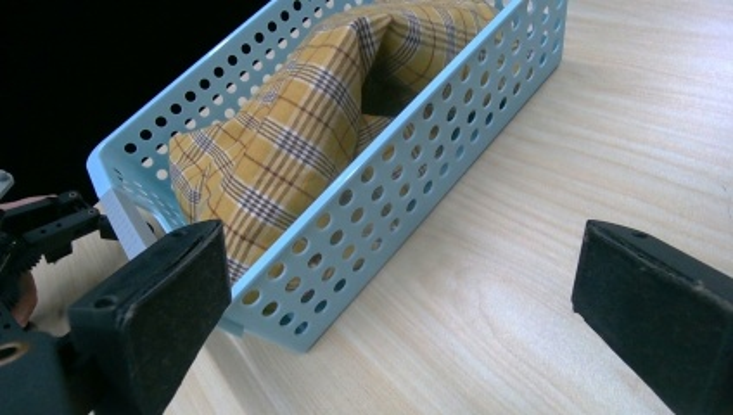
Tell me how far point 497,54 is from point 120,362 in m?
0.212

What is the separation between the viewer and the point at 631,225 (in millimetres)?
189

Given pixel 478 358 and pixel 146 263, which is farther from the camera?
pixel 478 358

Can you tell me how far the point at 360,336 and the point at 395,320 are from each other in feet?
0.070

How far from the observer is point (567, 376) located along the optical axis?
0.164m

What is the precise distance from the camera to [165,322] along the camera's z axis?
0.066 metres

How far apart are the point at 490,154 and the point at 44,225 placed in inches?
13.05

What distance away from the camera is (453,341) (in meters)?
0.189

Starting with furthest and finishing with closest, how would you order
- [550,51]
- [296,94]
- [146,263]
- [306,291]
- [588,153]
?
[550,51], [588,153], [306,291], [296,94], [146,263]

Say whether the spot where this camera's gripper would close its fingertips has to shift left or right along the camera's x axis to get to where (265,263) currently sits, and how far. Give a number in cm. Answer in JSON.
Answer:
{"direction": "left", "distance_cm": 4.9}

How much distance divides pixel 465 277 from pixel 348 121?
0.342 ft

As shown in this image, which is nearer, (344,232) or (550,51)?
(344,232)

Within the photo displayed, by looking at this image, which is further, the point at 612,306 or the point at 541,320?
the point at 541,320

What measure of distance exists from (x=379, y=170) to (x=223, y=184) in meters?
0.075

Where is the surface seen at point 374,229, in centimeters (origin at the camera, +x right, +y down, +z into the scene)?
(0.5, 1.1, 20.1)

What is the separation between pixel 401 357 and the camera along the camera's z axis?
19.4 centimetres

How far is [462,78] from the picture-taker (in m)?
0.196

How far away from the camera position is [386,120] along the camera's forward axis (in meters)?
0.211

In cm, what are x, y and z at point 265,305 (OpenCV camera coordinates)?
(-4.5, 4.3, 16.9)

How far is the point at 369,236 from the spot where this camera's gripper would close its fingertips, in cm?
8.9

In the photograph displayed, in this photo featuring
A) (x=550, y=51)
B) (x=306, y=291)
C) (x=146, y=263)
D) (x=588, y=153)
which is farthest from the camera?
(x=550, y=51)

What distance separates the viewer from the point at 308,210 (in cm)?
15.8

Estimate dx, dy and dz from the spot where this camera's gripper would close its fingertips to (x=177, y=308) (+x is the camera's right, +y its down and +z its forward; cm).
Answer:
(-4.4, 1.0, -4.3)

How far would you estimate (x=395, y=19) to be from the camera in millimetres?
174

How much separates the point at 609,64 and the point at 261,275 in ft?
0.858

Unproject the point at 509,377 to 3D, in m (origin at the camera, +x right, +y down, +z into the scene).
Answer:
(0.066, 0.078, 0.171)

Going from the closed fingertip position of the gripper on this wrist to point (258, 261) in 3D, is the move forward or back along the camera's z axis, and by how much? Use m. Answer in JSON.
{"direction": "forward", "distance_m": 0.039}
